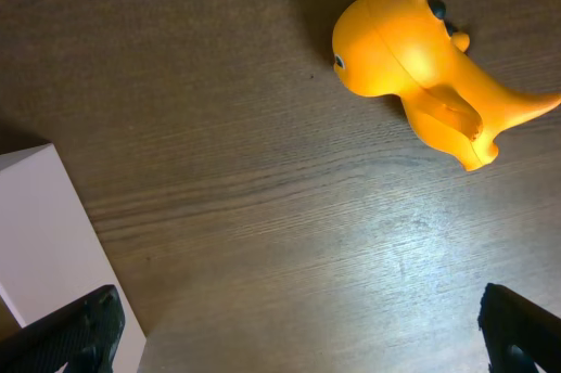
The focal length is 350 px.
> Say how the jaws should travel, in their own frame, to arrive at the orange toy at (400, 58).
6.1 cm to the right / 5.0 cm up / 14.0 cm forward
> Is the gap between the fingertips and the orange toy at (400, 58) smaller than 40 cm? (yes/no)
yes
